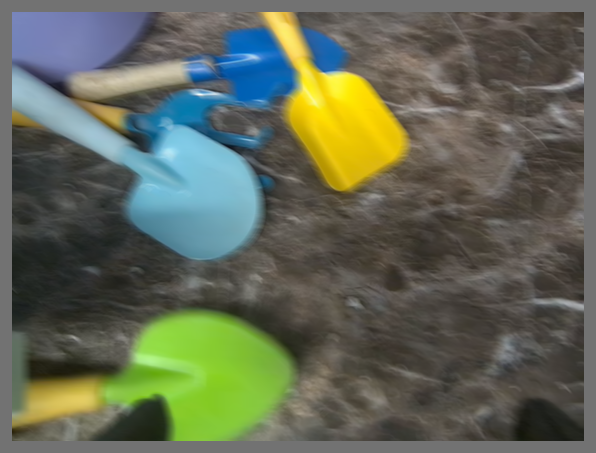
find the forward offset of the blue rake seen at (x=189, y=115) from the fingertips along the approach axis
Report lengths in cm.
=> around 21.1 centimeters
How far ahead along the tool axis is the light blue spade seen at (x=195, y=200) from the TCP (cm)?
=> around 16.6 centimeters
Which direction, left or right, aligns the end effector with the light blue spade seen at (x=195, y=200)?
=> left
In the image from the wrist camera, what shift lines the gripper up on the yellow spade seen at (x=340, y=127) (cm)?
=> 0.0 centimeters right / 1.7 centimeters up
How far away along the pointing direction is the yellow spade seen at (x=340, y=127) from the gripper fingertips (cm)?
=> around 20.2 centimeters
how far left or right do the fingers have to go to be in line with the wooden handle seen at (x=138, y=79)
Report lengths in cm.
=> 15.3 centimeters left
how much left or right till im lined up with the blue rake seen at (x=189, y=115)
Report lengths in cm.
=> 11.4 centimeters left
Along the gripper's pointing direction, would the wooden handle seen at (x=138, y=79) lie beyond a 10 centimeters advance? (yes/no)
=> yes
